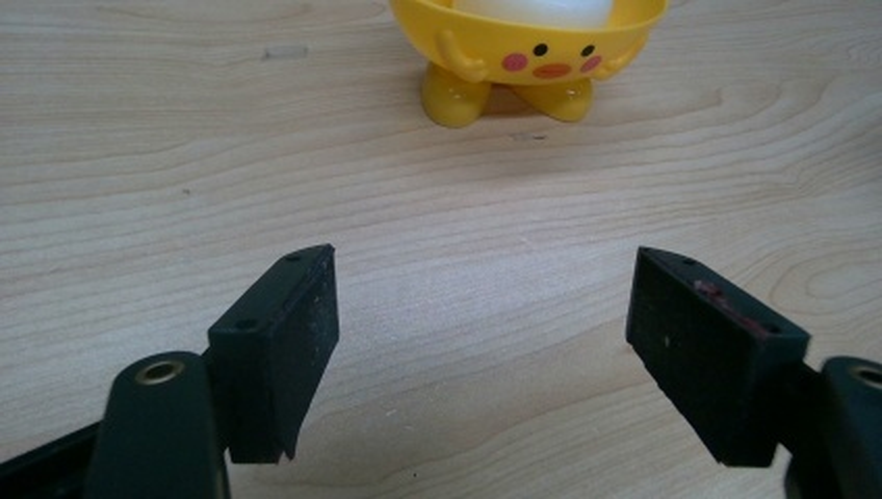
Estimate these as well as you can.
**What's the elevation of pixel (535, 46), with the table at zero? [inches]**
2.0

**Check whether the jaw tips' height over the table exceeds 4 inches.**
No.

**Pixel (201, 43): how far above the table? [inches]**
0.0

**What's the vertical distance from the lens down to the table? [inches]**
5.7

